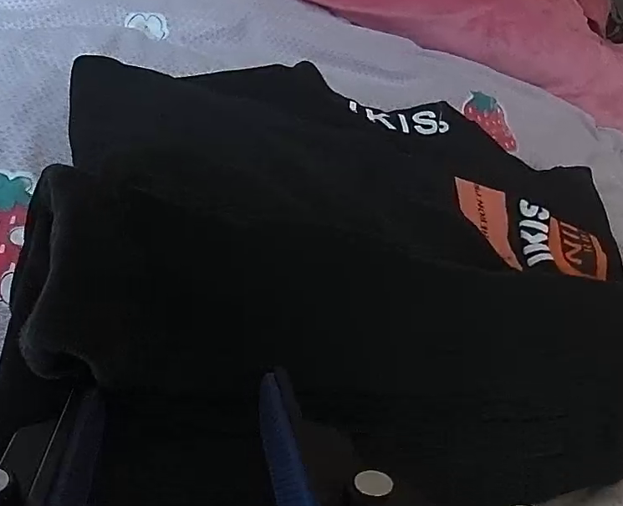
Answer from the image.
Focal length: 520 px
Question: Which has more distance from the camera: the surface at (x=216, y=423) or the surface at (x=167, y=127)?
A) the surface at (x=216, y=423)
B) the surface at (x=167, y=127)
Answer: B

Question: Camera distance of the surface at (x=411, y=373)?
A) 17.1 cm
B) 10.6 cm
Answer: A

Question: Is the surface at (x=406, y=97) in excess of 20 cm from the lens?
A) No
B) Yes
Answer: B

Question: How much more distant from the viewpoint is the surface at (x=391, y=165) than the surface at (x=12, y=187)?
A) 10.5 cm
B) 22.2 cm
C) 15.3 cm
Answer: A

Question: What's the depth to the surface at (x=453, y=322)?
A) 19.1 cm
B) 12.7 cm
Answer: A

